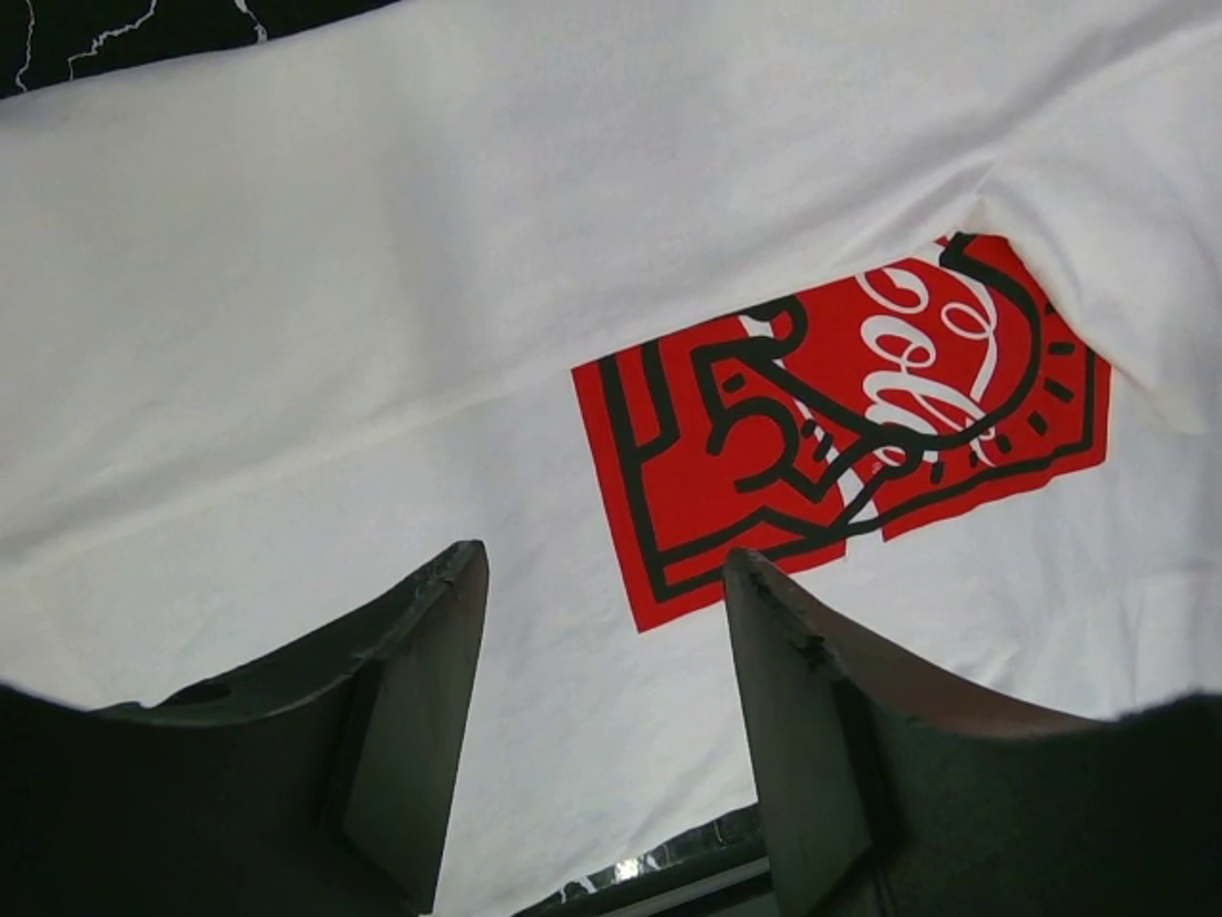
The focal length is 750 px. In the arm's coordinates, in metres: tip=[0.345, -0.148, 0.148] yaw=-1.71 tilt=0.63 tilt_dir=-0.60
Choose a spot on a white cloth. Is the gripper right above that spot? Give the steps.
White cloth: at (316, 268)
Spot straight below the gripper: (494, 409)
Error right in the picture ≈ -0.057 m
Error up in the picture ≈ 0.051 m
Picture right, in the arm's axes = (cos(yaw), sin(yaw)) = (cos(-1.71), sin(-1.71)) = (-0.139, -0.990)
Picture up, in the arm's axes = (-sin(yaw), cos(yaw)) = (0.990, -0.139)
Move = error right · picture right + error up · picture up = -0.057 · (-0.139, -0.990) + 0.051 · (0.990, -0.139) = (0.058, 0.049) m
Target = tip + move = (0.345, -0.148) + (0.058, 0.049) = (0.403, -0.099) m
Length of the move = √(0.058² + 0.049²) = 0.076 m
Lined up (within 0.02 m)? 0.076 ≥ 0.02, so no
